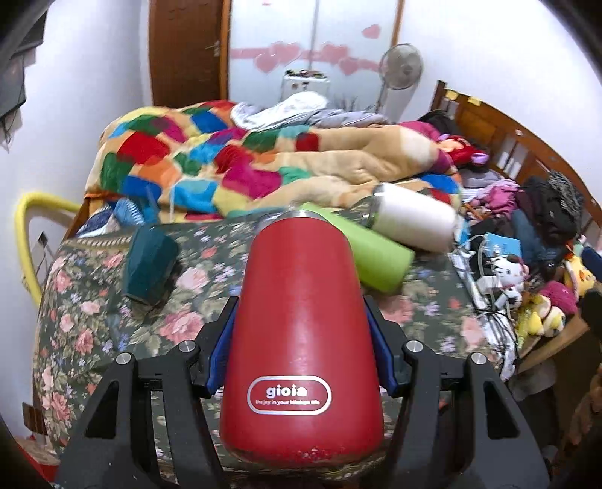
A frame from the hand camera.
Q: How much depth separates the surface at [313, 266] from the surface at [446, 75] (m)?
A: 1.00
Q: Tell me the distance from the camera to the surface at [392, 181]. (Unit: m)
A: 0.66
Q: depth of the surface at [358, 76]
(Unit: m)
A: 1.71
